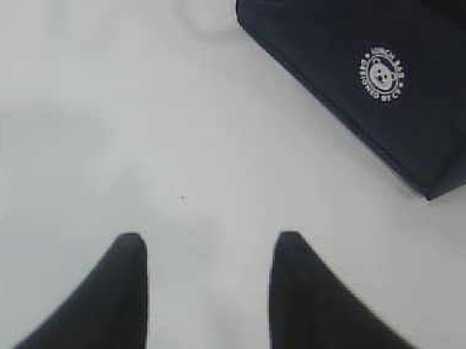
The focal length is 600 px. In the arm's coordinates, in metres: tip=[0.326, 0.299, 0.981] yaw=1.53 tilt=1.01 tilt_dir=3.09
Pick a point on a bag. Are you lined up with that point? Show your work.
Bag: at (415, 29)
Spot straight below the gripper: below the picture
Offset right in the picture ≈ 0.119 m
Offset up in the picture ≈ 0.196 m
Picture right, in the arm's axes = (cos(yaw), sin(yaw)) = (cos(1.53), sin(1.53)) = (0.041, 0.999)
Picture up, in the arm's axes = (-sin(yaw), cos(yaw)) = (-0.999, 0.041)
Move = offset right * picture right + offset up * picture up = 0.119 * (0.041, 0.999) + 0.196 * (-0.999, 0.041) = (-0.191, 0.127) m
New position = tip + move = (0.326, 0.299) + (-0.191, 0.127) = (0.135, 0.426) m
Distance to move = sqrt((-0.191)^2 + 0.127^2) = 0.229 m
Lined up (within 0.02 m)? 0.229 >= 0.02, so no
